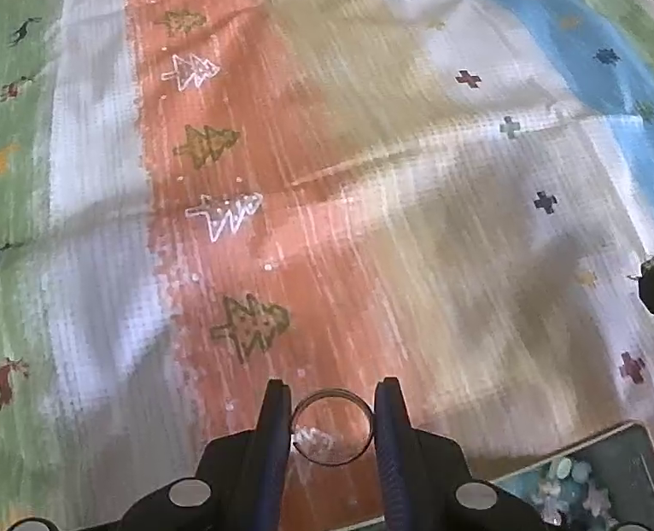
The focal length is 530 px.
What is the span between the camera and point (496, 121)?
33.3cm

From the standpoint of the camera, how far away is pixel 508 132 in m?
0.330

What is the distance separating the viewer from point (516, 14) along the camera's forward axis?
40.6 cm

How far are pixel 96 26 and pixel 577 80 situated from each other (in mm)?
394

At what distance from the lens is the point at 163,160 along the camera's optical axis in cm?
31.6

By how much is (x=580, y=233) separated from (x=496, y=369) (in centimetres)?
10.8

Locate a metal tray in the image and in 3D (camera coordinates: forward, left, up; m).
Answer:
[639,459], at (0.180, -0.130, -0.081)

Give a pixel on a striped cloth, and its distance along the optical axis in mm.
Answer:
(236, 134), 327 mm

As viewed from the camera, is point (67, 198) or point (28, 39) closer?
point (67, 198)

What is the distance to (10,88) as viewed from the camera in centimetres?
34.2

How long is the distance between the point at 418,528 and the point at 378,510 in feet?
0.557

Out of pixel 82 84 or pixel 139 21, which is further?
pixel 139 21

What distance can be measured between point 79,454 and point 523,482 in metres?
0.214

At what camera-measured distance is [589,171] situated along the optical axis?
0.319m

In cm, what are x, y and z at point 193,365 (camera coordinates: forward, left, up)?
(25.2, 6.6, -5.0)

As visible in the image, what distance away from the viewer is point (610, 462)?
0.653 ft

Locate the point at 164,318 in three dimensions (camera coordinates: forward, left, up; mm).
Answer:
(262, 84, -27)

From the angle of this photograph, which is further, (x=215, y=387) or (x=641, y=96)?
(x=641, y=96)

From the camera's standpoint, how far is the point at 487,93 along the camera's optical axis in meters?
0.352

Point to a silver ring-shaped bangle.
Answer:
(333,428)
